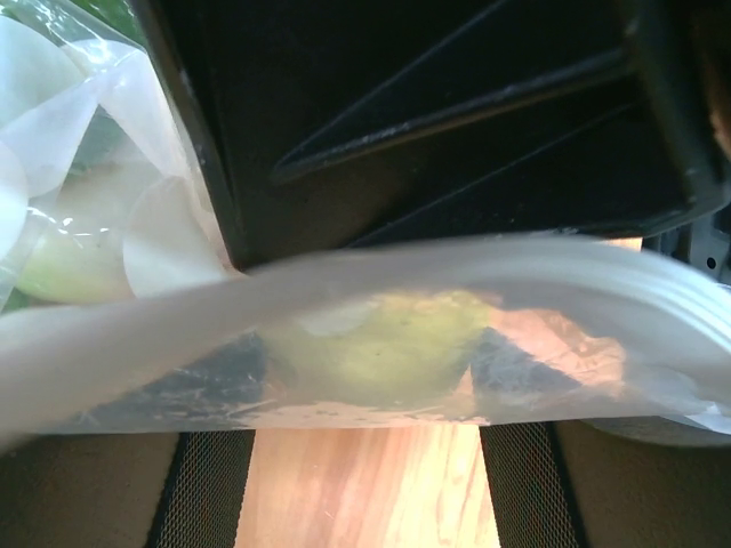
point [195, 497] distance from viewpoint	82 millimetres.
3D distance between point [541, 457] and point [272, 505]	117 millimetres.
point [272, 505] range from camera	162 millimetres.
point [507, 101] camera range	46 millimetres.
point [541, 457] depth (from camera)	80 millimetres.
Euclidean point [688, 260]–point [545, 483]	196 millimetres.
